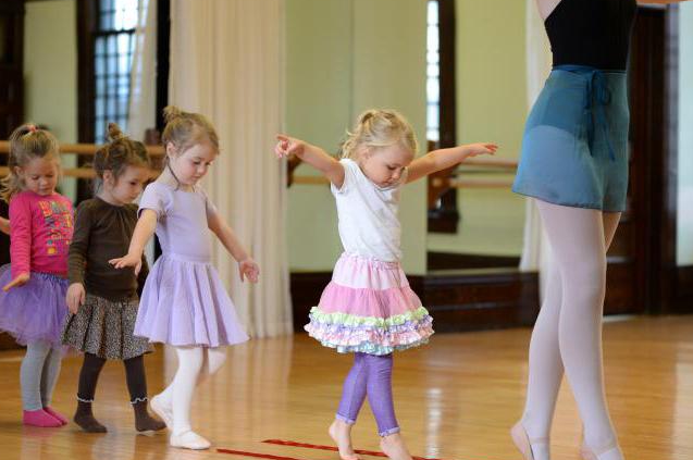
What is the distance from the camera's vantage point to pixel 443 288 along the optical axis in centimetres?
1018

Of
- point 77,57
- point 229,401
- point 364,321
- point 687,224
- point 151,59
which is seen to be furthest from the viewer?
point 77,57

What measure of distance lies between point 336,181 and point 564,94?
0.89 meters

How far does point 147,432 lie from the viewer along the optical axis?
5.18m

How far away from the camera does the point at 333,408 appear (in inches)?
233

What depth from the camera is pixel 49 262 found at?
18.4ft

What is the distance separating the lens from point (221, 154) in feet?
30.1

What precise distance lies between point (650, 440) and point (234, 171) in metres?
4.63

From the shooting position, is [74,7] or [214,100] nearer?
[214,100]

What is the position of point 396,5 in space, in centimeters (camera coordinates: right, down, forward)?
(27, -119, 1008)

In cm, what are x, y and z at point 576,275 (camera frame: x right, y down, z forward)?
(46, 9, 381)

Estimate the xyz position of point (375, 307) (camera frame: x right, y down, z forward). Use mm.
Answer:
(70, 183, 4488)

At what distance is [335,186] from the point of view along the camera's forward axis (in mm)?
4618

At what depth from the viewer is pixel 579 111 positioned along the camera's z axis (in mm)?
3807

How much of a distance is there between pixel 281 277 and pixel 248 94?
1021 mm

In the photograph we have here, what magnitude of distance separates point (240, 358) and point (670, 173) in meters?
5.23

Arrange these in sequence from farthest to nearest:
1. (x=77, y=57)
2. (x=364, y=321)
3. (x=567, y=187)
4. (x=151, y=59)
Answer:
(x=77, y=57)
(x=151, y=59)
(x=364, y=321)
(x=567, y=187)

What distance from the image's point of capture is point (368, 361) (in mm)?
4547

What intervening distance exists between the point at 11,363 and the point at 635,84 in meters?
5.98

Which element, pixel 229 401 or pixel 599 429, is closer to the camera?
pixel 599 429

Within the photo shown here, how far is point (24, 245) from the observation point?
550cm

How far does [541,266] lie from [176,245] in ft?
20.6

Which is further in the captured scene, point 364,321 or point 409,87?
point 409,87
